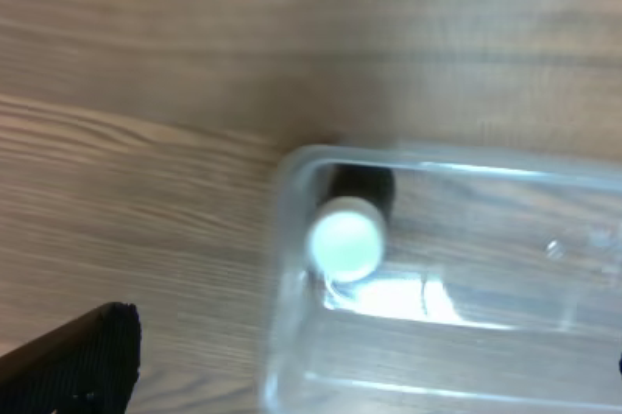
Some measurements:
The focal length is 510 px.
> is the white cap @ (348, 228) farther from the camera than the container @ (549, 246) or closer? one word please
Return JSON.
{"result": "closer"}
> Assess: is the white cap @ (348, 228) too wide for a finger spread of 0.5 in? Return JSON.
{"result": true}
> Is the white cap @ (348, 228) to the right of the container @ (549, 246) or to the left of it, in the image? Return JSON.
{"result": "left"}
